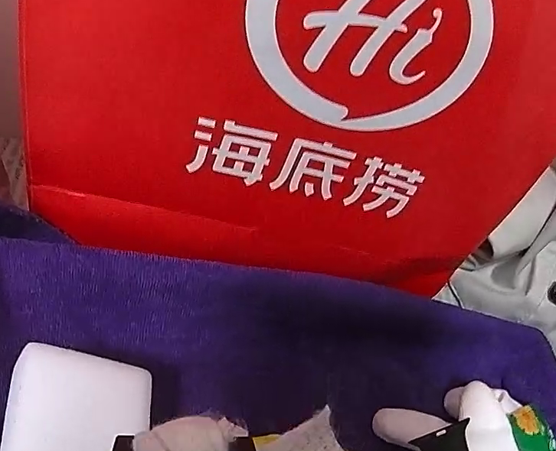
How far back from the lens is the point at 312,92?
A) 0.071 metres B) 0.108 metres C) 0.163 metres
C
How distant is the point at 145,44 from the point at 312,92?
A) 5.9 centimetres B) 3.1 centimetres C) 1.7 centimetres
A
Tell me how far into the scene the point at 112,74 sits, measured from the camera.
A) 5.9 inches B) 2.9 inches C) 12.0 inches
A
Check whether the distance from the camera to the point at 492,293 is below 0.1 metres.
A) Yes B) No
B
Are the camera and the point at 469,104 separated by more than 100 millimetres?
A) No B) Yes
B
